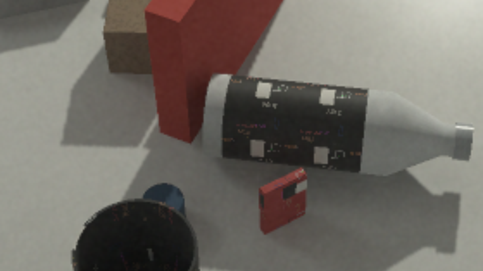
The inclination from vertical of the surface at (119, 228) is 1°.
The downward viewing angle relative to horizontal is 52°.
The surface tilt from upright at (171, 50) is 0°.
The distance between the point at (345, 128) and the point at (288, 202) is 7.2 centimeters.
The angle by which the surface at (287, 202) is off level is 90°.
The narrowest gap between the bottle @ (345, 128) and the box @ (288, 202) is 2.4 centimeters.
